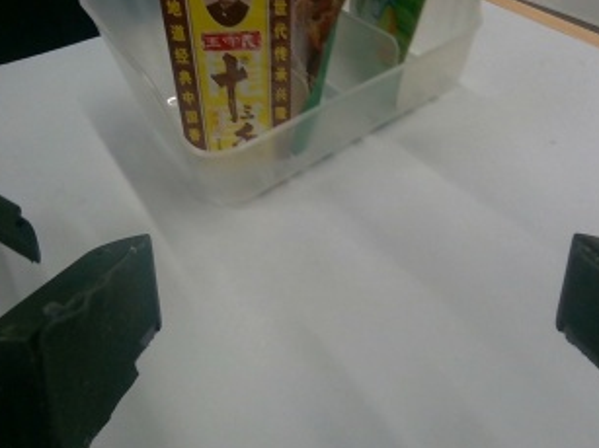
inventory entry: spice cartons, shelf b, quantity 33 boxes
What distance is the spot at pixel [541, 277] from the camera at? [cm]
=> 21.2
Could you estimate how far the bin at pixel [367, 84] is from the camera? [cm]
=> 24.5
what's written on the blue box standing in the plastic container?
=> the box at the front of the container is yellow and brown rather than blue, and it has chinese characters on it.
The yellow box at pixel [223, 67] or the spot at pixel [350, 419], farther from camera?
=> yellow box at pixel [223, 67]
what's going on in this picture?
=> a gripper's dark jaws are over a white surface, with a translucent plastic container holding some colourful packages near the top.
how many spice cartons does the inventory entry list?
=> 33 boxes
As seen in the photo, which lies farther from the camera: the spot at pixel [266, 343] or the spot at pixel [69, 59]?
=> spot at pixel [69, 59]
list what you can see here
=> clear plastic container, a few packages, white surface, dark gripper jaws
